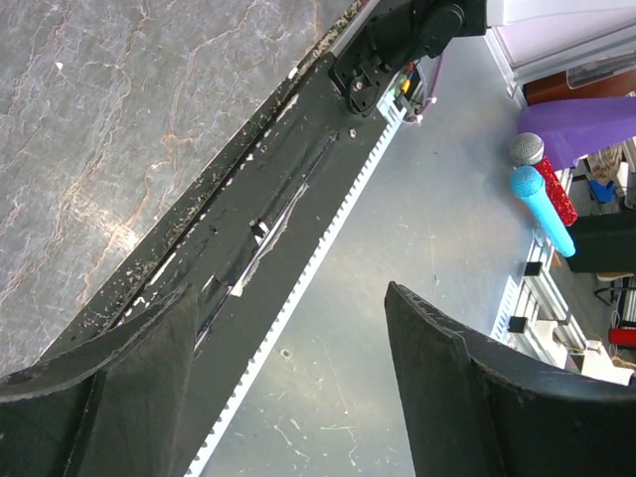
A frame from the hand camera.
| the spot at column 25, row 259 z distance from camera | 10.6 inches. |
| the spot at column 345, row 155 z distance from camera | 18.7 inches. |
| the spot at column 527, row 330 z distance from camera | 27.4 inches. |
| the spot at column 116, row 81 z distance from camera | 12.5 inches. |
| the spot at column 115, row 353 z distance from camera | 3.4 inches. |
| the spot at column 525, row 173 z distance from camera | 27.9 inches. |
